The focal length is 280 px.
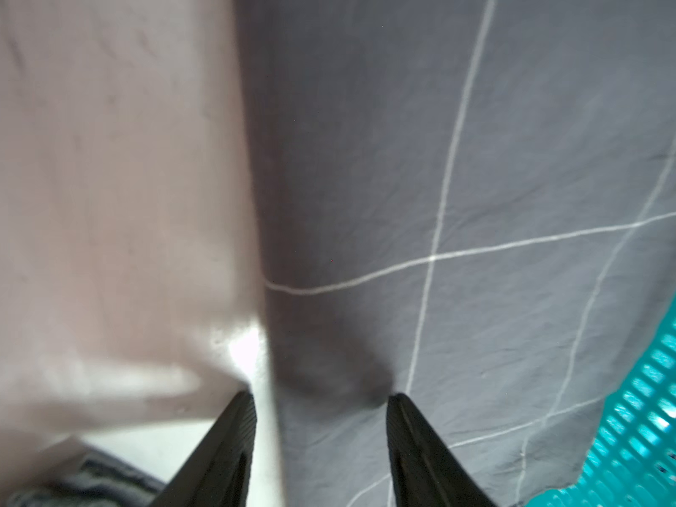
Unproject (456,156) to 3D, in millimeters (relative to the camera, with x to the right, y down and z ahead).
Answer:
(26, -20, 65)

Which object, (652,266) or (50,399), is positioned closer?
(50,399)

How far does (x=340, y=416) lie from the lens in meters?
0.10

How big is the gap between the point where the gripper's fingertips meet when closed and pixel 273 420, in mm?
20

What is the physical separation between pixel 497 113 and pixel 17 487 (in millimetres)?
151

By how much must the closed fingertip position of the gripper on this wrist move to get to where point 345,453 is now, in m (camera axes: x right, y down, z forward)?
(0.009, 0.021, 0.012)

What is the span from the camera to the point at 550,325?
0.369ft

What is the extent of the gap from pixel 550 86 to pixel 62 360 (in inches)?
4.97

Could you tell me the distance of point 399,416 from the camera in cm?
9.0

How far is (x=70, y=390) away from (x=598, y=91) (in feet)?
0.47

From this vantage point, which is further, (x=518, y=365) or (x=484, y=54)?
(x=518, y=365)

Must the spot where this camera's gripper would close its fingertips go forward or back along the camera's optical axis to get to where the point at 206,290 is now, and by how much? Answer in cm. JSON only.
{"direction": "back", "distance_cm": 2.3}

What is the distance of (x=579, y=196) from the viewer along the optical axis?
82 mm

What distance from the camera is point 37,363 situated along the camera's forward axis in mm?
63

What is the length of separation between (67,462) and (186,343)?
0.153 ft

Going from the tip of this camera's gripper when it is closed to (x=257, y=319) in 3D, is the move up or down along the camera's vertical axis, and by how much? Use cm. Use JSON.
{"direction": "up", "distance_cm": 3.1}

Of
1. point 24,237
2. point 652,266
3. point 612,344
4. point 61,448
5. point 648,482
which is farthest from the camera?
point 648,482

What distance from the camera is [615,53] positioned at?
6.5 cm

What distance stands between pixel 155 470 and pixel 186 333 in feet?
0.17

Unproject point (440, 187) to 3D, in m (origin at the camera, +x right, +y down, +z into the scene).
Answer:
(0.024, -0.014, 0.068)

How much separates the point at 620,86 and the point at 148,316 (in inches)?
4.89

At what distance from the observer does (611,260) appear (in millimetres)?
104

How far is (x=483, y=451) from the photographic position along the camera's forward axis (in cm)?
14.4

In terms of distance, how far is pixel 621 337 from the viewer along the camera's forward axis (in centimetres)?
13.7

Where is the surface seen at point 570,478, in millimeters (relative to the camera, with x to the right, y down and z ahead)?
(148, 135, 194)

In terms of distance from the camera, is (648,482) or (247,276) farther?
(648,482)

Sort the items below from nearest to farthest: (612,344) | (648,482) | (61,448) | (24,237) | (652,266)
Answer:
(24,237)
(61,448)
(652,266)
(612,344)
(648,482)
